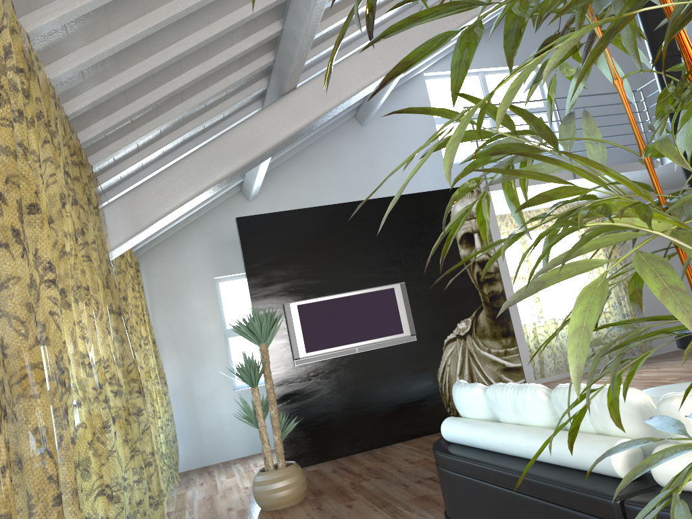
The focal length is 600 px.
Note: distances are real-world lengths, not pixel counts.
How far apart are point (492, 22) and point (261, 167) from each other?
502 cm

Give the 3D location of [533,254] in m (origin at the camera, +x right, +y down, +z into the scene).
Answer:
(4.44, -0.12, 14.20)

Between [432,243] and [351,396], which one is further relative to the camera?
[432,243]

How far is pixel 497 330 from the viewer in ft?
22.0

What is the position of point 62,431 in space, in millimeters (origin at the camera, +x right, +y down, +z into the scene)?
(-4685, 2843, 9905)

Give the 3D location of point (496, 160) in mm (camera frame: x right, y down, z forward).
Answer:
(247, -163, 985)

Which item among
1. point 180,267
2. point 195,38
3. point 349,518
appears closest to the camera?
point 195,38

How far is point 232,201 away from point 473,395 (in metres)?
5.70

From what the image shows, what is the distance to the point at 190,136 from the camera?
5.14 meters

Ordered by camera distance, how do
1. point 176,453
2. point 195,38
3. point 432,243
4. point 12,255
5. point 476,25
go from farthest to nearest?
point 176,453
point 12,255
point 432,243
point 195,38
point 476,25

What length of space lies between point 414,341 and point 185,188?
307 centimetres

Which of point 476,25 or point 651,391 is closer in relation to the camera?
point 476,25

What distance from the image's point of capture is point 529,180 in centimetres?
715

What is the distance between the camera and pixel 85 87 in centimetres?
335

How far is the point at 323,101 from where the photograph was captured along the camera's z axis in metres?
4.94

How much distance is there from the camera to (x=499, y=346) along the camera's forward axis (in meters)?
6.67

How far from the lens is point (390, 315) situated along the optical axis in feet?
20.9

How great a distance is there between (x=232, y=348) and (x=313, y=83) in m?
3.98

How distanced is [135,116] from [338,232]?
2914 millimetres

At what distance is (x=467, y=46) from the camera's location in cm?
88

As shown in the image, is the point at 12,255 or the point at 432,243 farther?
the point at 12,255

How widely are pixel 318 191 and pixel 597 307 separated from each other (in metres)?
7.75

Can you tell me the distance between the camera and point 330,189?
8.31 meters
